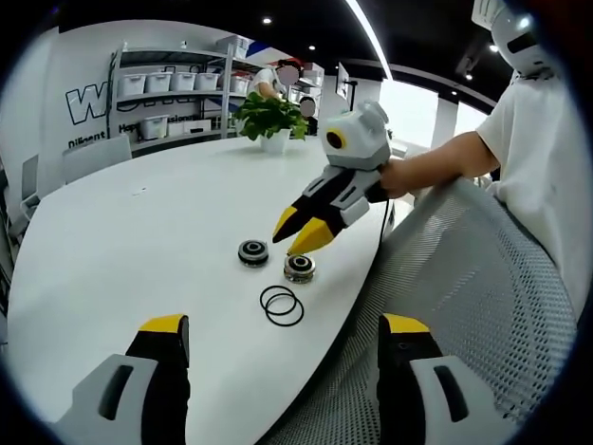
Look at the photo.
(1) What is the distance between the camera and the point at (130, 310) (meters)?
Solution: The camera is separated from the point at (130, 310) by 0.163 m.
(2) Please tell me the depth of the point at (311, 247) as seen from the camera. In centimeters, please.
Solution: The camera sees the point at (311, 247) at a depth of 20.8 cm.
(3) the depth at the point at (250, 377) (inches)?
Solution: Seen from the camera, the point at (250, 377) lies at a depth of 5.6 in.
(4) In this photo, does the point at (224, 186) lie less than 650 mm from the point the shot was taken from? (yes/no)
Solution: Yes
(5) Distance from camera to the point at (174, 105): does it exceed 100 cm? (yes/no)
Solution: Yes
